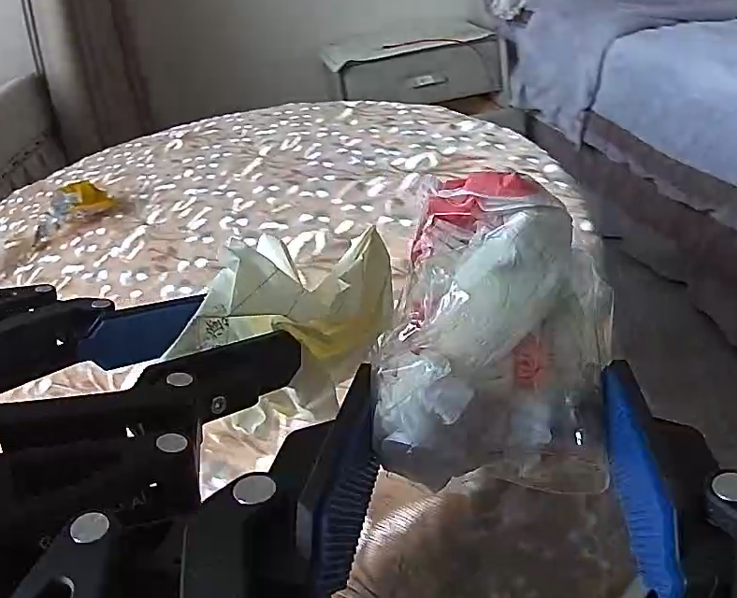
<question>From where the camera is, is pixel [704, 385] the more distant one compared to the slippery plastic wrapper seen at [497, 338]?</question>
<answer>yes</answer>
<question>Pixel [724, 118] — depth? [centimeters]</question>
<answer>76.4</answer>
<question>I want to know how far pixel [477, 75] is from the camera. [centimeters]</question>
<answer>146.7</answer>
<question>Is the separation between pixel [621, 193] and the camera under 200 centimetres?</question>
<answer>yes</answer>
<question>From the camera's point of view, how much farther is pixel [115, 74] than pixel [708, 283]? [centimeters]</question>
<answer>32.8</answer>
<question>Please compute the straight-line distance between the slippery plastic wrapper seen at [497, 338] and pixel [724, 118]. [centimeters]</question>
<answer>90.8</answer>
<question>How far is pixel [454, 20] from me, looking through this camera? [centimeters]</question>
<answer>165.9</answer>
